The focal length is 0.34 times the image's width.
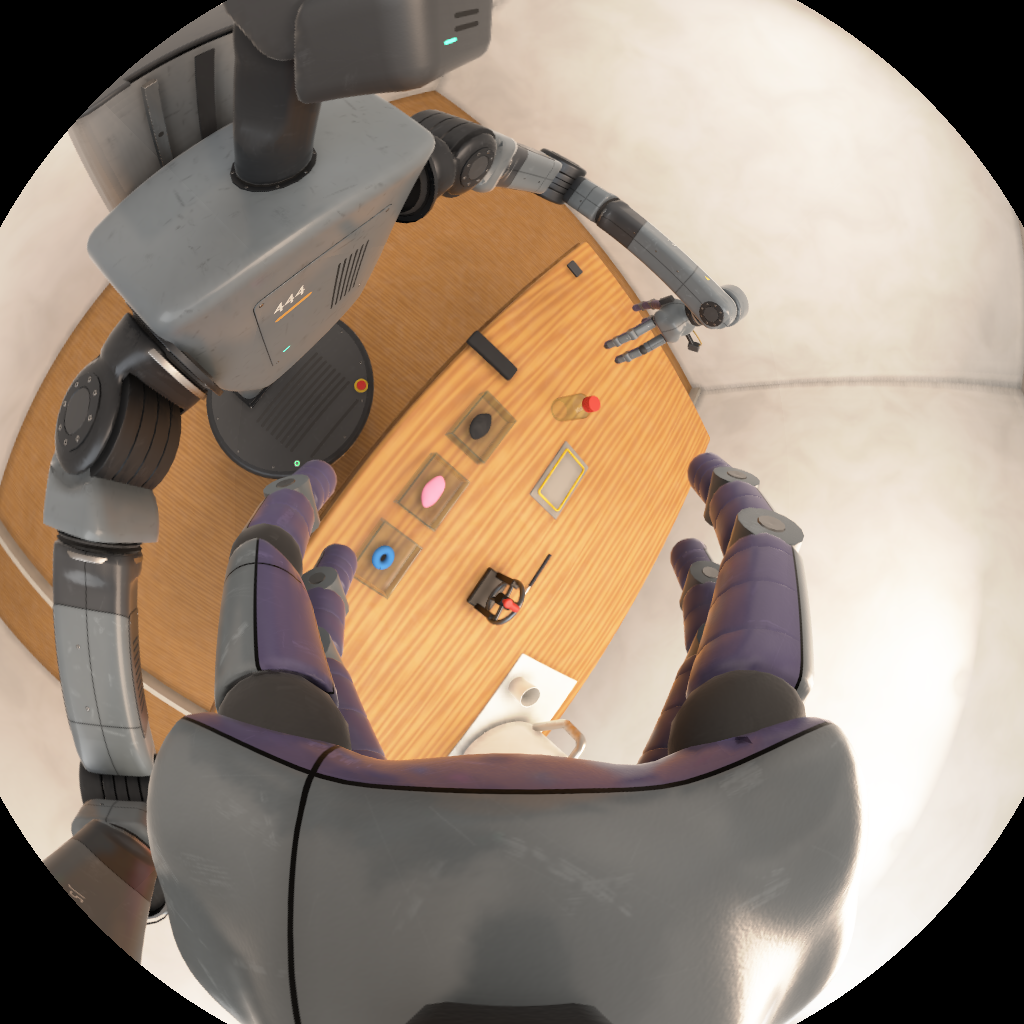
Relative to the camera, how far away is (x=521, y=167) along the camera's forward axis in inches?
14.06

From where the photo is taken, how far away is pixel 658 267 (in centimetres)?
49.4

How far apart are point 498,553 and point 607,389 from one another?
574mm

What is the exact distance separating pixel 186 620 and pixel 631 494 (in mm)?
1789

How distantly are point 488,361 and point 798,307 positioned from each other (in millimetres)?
2009

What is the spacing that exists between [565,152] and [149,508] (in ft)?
8.156

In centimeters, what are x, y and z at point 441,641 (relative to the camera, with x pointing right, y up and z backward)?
(-16.7, -30.7, -78.7)

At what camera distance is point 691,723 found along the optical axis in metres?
0.039

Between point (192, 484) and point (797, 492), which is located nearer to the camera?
point (192, 484)

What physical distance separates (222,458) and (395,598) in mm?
985

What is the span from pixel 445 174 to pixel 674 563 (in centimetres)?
42.4

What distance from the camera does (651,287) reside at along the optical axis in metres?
1.930

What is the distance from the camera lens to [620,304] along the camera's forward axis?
97.8 cm

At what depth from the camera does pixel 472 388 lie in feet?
2.490

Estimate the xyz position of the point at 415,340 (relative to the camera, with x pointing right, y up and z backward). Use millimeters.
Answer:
(-418, 743, -1370)

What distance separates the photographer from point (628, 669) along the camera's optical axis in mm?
1574

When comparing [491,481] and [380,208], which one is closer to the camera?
[380,208]

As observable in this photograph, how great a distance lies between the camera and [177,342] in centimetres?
14.8

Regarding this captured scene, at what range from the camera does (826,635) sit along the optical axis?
96.7 cm

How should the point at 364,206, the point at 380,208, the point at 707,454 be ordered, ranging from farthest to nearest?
the point at 380,208
the point at 364,206
the point at 707,454

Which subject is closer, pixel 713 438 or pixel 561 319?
pixel 561 319

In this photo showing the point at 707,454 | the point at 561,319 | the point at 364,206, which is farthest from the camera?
the point at 561,319

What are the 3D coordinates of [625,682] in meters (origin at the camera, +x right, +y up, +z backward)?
(0.558, -0.838, -1.537)
